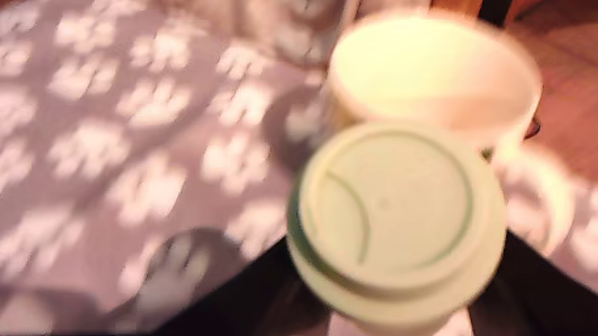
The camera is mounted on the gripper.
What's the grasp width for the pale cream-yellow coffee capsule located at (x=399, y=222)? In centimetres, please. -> 3.2 centimetres.
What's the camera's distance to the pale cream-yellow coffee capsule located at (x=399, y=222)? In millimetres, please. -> 88 millimetres.
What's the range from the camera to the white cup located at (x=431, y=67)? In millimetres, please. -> 266 millimetres.
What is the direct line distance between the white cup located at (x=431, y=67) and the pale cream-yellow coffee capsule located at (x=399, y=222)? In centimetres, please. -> 18.2 centimetres.
